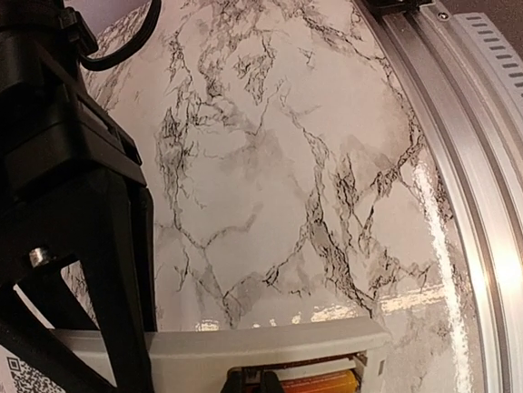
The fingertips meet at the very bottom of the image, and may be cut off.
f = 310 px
(1) What is the fingertip distance to the reddish-orange battery at (311, 390), in m? Digits only.
Solution: 0.021
